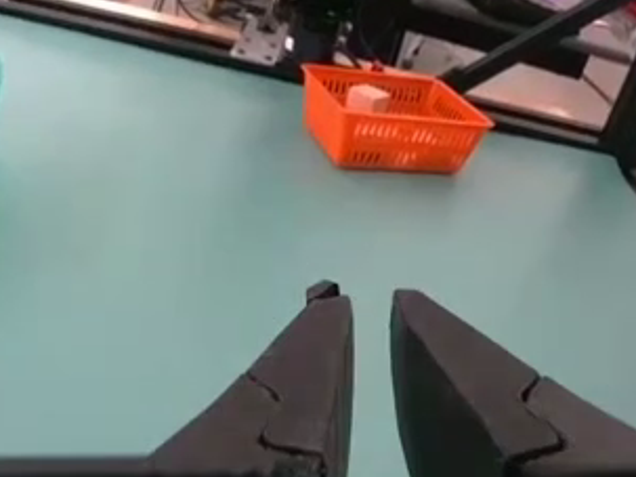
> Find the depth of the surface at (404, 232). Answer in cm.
Measured from the camera, the surface at (404, 232) is 53.3 centimeters away.
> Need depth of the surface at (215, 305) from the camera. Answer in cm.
Seen from the camera, the surface at (215, 305) lies at a depth of 41.3 centimeters.
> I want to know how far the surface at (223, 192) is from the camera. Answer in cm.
Measured from the camera, the surface at (223, 192) is 52.3 centimeters away.
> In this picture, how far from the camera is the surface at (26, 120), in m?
The surface at (26, 120) has a depth from the camera of 0.537 meters.
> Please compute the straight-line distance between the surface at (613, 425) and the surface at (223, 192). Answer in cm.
Straight-line distance, the surface at (613, 425) to the surface at (223, 192): 47.2 centimeters.
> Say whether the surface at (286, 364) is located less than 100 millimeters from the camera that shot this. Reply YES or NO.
YES
